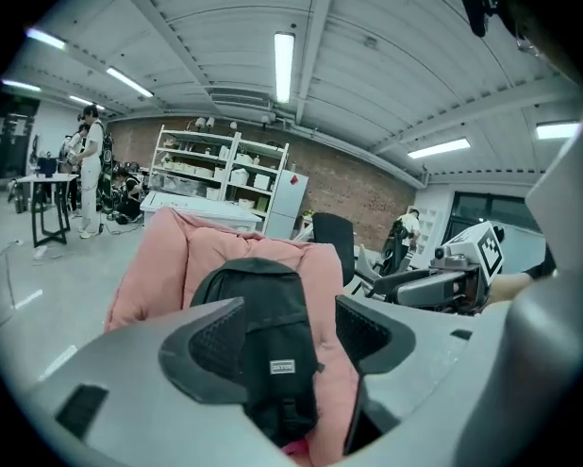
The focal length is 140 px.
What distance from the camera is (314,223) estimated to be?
681 millimetres

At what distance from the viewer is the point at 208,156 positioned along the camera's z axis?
2451mm

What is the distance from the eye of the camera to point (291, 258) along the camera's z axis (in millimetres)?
498

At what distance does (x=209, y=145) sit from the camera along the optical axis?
272.5cm

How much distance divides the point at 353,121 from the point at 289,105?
4.536 feet

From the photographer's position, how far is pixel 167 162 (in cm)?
231.7

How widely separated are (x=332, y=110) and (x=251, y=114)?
69.43 inches

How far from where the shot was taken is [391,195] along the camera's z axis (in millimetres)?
3477

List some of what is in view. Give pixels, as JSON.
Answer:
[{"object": "backpack", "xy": [265, 318]}]

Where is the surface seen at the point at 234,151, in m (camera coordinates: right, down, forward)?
(-1.137, -1.633, 2.476)

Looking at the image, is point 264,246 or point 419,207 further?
point 419,207

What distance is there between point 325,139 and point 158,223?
340.4 cm

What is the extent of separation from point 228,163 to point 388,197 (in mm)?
4097

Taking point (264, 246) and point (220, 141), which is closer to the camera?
point (264, 246)

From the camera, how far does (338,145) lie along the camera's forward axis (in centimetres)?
286.6

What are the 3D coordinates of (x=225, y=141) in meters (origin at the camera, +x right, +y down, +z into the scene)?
(-1.345, -1.892, 2.444)

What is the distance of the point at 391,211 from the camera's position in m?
3.583

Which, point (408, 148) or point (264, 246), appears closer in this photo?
point (264, 246)
